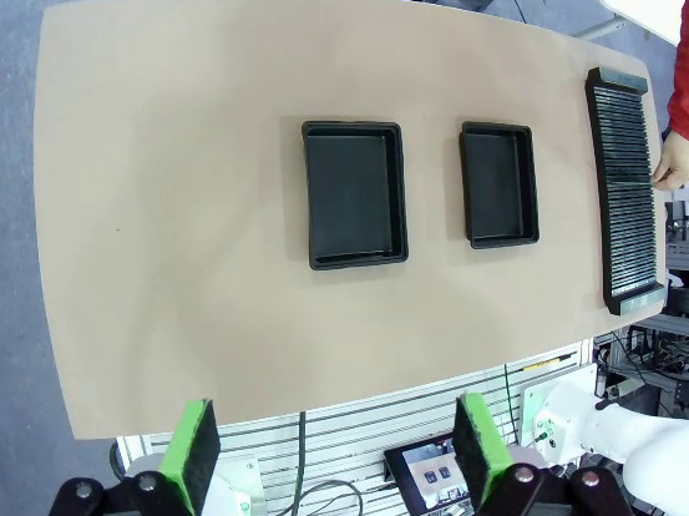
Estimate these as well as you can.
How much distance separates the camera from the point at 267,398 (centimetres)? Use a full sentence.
The distance between the lens and the point at 267,398 is 58.8 cm.

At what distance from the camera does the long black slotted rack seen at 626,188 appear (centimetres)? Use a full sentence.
The long black slotted rack seen at 626,188 appears at a camera distance of 77.0 cm.

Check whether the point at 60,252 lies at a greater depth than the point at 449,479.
No.

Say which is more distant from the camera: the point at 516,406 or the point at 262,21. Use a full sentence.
Between the point at 516,406 and the point at 262,21, the one lying at greater depth is the point at 516,406.

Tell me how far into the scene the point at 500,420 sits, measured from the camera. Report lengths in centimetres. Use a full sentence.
Relative to the camera, the point at 500,420 sits at a depth of 89.6 cm.

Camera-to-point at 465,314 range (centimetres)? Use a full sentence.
The distance between the lens and the point at 465,314 is 68.3 cm.

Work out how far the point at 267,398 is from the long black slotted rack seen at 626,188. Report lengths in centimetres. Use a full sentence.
The distance separating the point at 267,398 and the long black slotted rack seen at 626,188 is roughly 77.2 cm.

